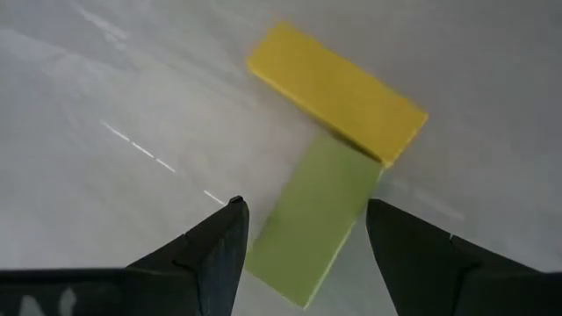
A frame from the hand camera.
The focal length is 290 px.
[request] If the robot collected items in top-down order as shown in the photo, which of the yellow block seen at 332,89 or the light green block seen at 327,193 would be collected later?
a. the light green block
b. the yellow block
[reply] a
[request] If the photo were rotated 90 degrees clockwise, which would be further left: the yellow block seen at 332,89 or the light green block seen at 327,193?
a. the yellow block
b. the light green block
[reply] b
